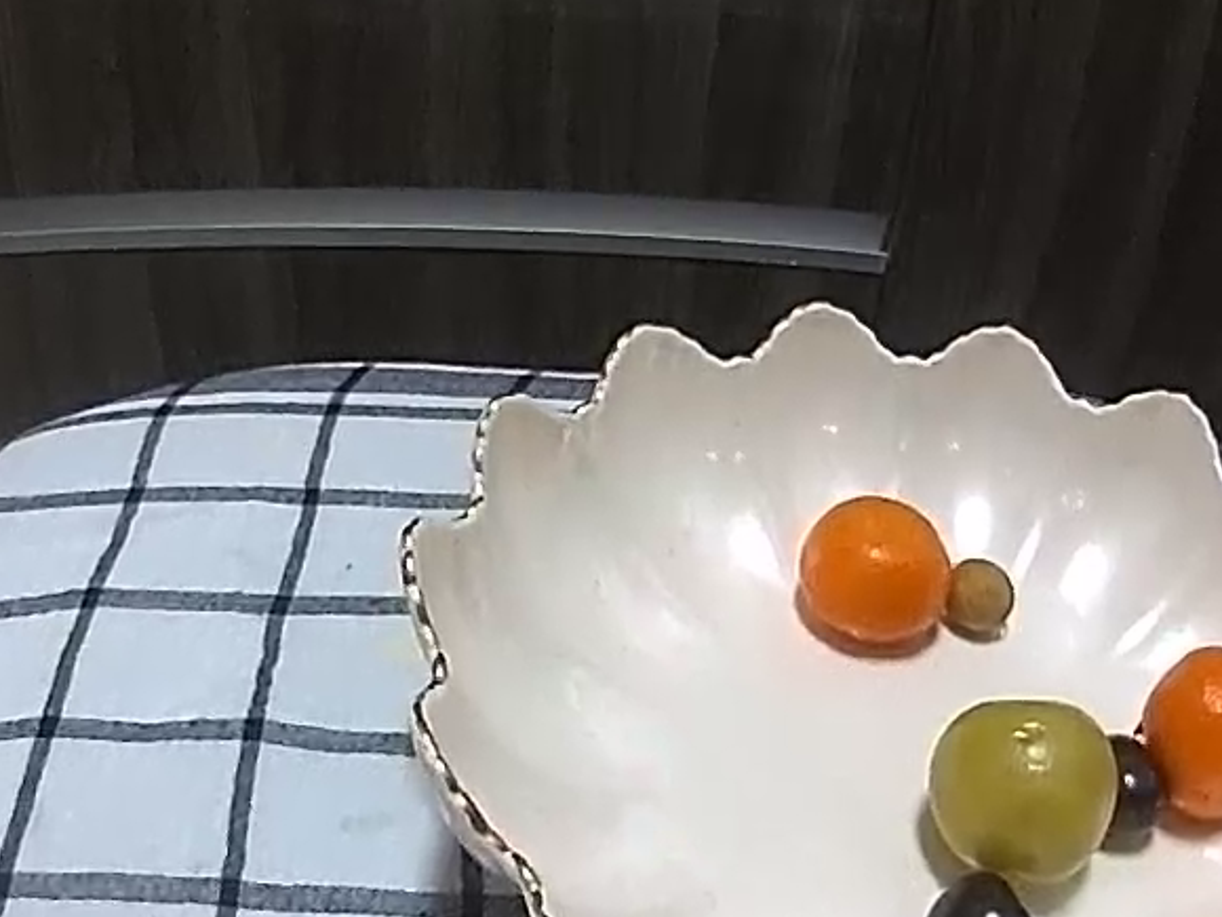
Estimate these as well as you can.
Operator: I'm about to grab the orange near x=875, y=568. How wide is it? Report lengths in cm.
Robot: Maybe 4.4 cm.
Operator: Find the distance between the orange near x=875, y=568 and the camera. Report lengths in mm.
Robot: The depth is 360 mm.
